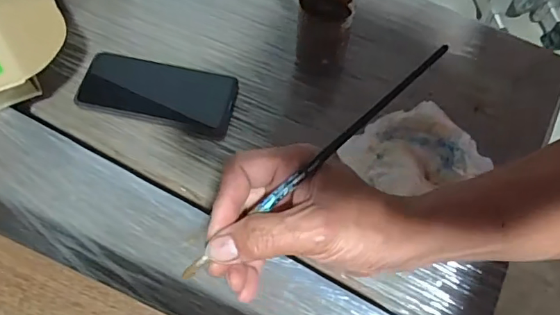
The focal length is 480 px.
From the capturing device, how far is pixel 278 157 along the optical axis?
297 millimetres

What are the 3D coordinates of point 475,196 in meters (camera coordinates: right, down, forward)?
(0.125, 0.025, 0.307)

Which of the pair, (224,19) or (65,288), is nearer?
(65,288)

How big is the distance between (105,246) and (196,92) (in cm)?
20.1

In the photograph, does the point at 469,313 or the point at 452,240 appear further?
the point at 469,313

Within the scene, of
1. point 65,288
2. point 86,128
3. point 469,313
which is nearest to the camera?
point 65,288

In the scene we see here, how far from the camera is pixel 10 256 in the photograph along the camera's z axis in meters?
0.326

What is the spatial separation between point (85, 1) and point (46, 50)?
0.191 metres

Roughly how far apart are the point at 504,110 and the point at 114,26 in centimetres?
48.3

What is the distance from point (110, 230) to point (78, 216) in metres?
0.033

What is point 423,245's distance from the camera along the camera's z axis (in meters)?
0.296

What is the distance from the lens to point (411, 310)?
0.461 m

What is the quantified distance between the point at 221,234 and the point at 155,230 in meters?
0.185

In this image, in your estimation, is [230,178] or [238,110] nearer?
[230,178]

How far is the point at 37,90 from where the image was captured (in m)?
0.500

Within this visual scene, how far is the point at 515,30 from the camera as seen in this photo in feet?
5.581

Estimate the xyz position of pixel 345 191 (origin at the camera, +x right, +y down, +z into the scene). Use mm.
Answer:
(40, 20, 289)

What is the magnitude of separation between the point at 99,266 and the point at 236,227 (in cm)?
20.9

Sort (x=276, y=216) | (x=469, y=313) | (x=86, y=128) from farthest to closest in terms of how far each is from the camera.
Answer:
(x=86, y=128) → (x=469, y=313) → (x=276, y=216)

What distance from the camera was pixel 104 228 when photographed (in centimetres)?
44.4

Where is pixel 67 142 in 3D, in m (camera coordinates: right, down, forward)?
(-0.214, -0.015, 0.484)

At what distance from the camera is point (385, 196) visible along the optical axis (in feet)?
0.990

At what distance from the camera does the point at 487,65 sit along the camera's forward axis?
0.594 meters
